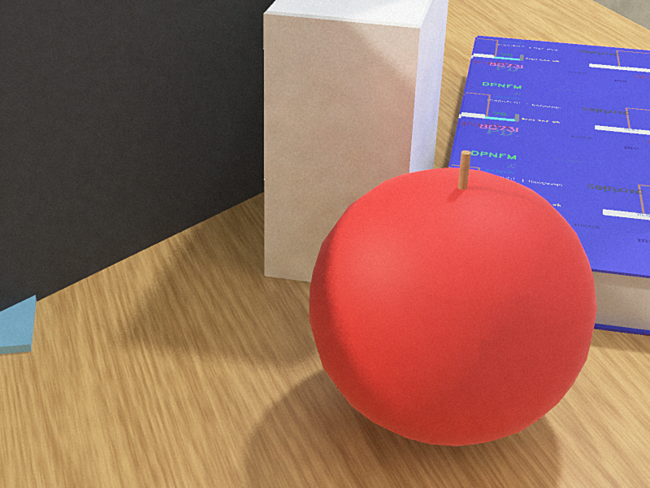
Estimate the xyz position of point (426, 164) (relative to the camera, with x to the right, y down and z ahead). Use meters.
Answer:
(0.039, -0.031, 0.396)

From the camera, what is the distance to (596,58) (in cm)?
50.9

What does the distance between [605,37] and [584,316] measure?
1.276 feet

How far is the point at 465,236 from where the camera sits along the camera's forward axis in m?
0.25

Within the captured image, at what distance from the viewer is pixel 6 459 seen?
11.07 inches

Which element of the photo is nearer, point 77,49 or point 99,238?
point 77,49

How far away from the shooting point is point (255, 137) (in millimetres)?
408

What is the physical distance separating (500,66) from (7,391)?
292 millimetres

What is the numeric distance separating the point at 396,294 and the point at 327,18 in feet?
0.34

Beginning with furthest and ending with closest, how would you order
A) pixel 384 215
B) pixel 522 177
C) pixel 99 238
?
pixel 522 177
pixel 99 238
pixel 384 215

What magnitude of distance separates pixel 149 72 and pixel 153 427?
0.13 m

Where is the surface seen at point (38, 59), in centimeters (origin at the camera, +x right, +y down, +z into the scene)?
(-8.8, -5.7, 31.5)

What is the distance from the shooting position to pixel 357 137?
332 mm

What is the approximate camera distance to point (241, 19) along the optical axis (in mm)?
379

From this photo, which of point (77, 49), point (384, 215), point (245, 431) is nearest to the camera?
point (384, 215)

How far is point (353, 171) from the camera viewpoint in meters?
0.34

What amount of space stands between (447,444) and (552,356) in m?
0.04

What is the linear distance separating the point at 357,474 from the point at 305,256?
0.10m

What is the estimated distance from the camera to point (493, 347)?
0.25 meters

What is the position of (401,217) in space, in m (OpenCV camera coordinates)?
(0.020, -0.007, 0.262)

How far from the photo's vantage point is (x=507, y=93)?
0.47 meters

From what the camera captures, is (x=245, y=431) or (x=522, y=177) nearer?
(x=245, y=431)
